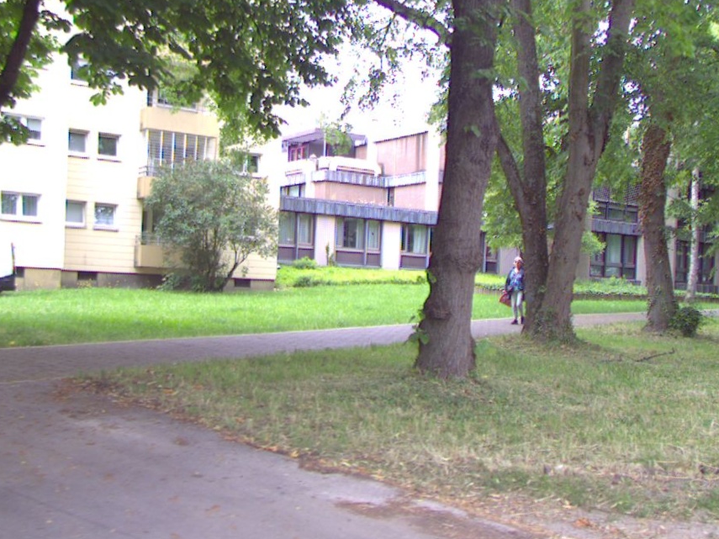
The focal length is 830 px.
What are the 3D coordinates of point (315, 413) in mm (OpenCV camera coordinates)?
(-408, 1246, 7495)

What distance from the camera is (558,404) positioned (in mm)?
8775

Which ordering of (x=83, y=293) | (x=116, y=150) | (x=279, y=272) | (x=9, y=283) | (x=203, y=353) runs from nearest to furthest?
(x=203, y=353), (x=9, y=283), (x=83, y=293), (x=116, y=150), (x=279, y=272)

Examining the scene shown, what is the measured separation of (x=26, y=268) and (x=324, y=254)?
18.0 m

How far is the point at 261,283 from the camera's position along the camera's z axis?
35.1m

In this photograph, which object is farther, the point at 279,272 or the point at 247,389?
the point at 279,272

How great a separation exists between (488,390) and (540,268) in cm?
717

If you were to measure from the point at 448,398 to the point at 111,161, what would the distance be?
2534 centimetres

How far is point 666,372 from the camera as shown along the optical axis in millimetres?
12820

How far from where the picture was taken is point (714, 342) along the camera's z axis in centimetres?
1850

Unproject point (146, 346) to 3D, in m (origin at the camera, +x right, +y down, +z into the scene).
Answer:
(-3.29, 1.14, 12.54)

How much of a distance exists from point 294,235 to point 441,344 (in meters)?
33.0

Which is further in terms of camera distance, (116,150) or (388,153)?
(388,153)

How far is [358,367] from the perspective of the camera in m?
11.1

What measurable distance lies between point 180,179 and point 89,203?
3908mm

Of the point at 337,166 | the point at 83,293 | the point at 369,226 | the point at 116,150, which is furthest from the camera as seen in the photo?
the point at 337,166

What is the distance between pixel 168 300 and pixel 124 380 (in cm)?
1560

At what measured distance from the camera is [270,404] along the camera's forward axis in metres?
8.00

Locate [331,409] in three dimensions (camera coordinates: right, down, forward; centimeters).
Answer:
(-27, 124, 767)

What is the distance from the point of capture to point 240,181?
31.0 meters

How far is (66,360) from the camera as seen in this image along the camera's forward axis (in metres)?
10.7

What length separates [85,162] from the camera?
100ft

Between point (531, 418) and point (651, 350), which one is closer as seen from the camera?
point (531, 418)
